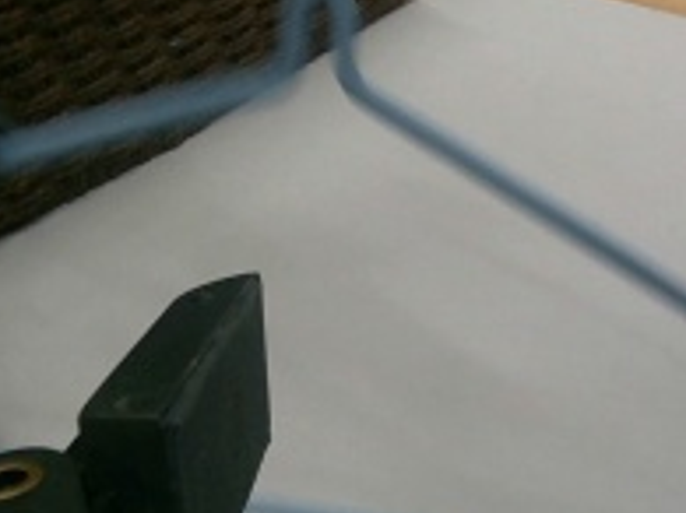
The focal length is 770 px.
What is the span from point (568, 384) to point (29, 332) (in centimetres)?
21.4

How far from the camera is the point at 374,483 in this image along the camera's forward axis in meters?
0.239

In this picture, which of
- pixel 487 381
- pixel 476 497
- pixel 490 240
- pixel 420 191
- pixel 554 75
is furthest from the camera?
pixel 554 75

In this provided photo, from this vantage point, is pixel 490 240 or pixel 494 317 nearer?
pixel 494 317

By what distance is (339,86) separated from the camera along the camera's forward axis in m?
0.415

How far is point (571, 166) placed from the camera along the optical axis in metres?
0.332

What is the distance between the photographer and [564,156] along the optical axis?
1.111ft

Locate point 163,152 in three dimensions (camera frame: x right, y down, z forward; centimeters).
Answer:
(-8.9, -5.2, 40.0)

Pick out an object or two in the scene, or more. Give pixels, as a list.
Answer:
- wire (536, 202)

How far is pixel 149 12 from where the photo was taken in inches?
14.55

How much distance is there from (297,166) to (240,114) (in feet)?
0.208

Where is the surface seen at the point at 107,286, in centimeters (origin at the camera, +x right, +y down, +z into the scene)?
(-9.8, 1.3, 33.3)

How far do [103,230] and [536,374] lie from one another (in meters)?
0.211

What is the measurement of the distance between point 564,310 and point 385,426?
0.260 feet

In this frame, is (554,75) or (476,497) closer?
(476,497)

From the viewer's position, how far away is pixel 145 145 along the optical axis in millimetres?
395

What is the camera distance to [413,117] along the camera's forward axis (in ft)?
1.250

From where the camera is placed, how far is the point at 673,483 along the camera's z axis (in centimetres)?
21.7
